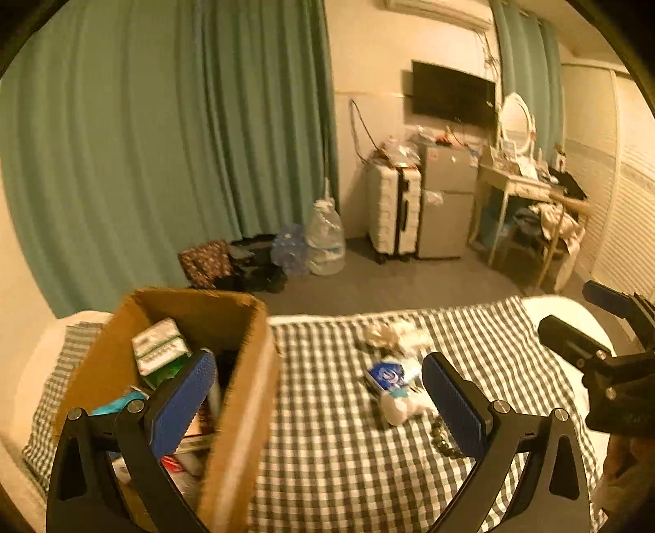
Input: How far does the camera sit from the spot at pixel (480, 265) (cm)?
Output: Looks like 156.9 centimetres.
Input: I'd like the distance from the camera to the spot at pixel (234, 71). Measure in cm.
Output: Depth: 129.8 centimetres.
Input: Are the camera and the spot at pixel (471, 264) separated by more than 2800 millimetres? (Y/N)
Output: N
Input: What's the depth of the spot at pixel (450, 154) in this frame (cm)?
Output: Depth: 123.9 centimetres.
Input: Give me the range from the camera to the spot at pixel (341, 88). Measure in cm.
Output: It's about 136.3 centimetres away.
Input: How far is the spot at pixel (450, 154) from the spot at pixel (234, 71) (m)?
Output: About 1.611 metres apart.
